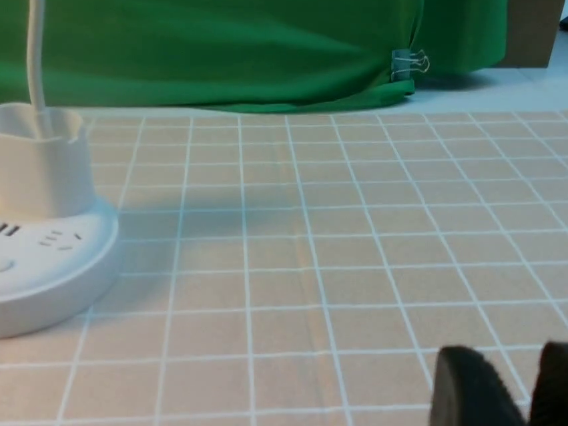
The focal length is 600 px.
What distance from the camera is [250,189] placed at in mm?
491

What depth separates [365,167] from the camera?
0.531 metres

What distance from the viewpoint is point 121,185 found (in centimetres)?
48.7

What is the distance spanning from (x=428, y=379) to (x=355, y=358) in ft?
0.132

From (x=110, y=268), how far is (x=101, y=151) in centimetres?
20.0

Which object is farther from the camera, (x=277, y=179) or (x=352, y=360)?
(x=277, y=179)

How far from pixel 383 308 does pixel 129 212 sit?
20.4cm

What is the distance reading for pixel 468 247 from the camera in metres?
0.430

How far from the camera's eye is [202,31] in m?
0.616

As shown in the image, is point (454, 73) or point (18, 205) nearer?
point (18, 205)

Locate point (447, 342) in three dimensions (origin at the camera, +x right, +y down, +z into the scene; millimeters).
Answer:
(94, 74, 346)

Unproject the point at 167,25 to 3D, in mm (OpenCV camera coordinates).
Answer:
(-115, -186, 609)

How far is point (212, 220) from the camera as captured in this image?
0.450 metres

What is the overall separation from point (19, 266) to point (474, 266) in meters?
0.286

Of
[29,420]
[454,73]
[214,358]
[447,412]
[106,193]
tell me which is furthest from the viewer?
[454,73]

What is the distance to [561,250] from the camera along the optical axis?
16.91 inches

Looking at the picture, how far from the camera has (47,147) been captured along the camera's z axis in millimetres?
360

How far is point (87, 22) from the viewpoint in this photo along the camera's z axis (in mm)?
599

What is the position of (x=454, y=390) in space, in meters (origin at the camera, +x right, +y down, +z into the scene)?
(0.026, 0.027, 0.093)

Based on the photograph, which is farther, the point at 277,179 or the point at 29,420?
the point at 277,179

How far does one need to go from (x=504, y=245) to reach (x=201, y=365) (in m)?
0.238

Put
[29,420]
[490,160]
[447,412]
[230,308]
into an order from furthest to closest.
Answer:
[490,160], [230,308], [29,420], [447,412]

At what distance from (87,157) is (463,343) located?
9.99 inches
